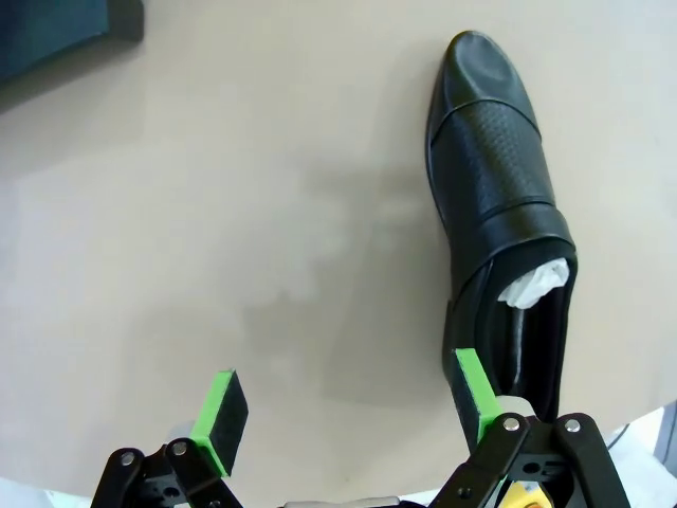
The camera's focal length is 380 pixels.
<question>Which one's nearer, the spot at (x=571, y=447) or the spot at (x=511, y=135)?</question>
<answer>The spot at (x=571, y=447).</answer>
<question>Give me the depth of the spot at (x=435, y=119). (in cm) Round it.</question>
<answer>Roughly 25 centimeters.</answer>
<question>the spot at (x=560, y=435) further from lens than the spot at (x=591, y=351)
(yes/no)</question>
<answer>No.</answer>
<question>What's the depth to the spot at (x=257, y=307)? (in cm) Round it.</question>
<answer>Roughly 28 centimeters.</answer>
<question>How far is the spot at (x=441, y=280) from where the picture was taken? (in cm) Round it.</question>
<answer>Roughly 28 centimeters.</answer>
<question>How far is the spot at (x=435, y=119) from the spot at (x=511, y=135)? (in cm) Round it.</question>
<answer>Roughly 6 centimeters.</answer>
<question>The spot at (x=591, y=351) is how far from the spot at (x=257, y=307)? (in cm) Round it.</question>
<answer>Roughly 30 centimeters.</answer>
